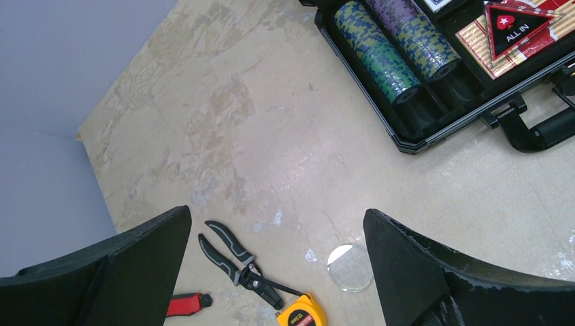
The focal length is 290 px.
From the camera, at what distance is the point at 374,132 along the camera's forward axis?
37.3 cm

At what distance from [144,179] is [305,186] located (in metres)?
0.335

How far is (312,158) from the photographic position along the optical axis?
1.338 ft

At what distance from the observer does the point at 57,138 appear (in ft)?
2.130

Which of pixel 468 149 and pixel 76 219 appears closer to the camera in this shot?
pixel 468 149

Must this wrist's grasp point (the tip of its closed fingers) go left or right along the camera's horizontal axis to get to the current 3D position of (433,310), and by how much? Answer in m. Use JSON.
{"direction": "right", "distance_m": 0.045}

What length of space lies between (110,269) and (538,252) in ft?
1.223

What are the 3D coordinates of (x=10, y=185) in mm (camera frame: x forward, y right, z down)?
(513, -497, 38)

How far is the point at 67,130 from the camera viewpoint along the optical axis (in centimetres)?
65.9

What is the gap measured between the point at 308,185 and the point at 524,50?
278mm

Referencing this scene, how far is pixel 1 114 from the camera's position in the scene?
55.7 cm

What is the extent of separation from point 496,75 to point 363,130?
0.493ft

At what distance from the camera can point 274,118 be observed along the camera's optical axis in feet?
1.445

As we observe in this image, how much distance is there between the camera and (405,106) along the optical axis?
0.345m

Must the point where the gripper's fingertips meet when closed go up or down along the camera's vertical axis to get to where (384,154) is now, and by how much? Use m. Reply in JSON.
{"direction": "up", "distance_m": 0.037}

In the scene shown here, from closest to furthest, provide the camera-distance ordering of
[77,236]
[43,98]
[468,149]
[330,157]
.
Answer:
[468,149]
[330,157]
[77,236]
[43,98]

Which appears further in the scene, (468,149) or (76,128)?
(76,128)

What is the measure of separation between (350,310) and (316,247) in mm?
87

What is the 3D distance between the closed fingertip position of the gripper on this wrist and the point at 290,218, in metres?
0.272

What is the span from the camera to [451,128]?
0.949 ft

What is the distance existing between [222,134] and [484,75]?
14.39 inches

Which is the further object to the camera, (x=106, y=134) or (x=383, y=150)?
(x=106, y=134)

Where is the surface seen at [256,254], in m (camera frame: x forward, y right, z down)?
(0.435, -0.051, 0.134)

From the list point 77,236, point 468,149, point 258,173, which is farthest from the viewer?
point 77,236

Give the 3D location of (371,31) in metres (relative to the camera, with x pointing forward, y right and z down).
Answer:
(0.338, 0.094, -0.154)

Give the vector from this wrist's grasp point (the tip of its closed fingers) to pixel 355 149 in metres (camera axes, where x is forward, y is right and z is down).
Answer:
(0.234, 0.092, -0.044)

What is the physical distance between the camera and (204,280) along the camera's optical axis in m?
0.475
